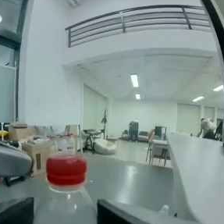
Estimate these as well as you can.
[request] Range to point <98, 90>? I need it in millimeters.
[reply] 5983mm
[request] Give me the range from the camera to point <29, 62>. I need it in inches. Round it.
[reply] 80in
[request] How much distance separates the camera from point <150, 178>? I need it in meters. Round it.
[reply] 1.78m
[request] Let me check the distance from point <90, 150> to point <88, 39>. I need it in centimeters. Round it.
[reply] 361cm
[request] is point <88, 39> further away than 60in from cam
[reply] Yep
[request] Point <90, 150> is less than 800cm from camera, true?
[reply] Yep
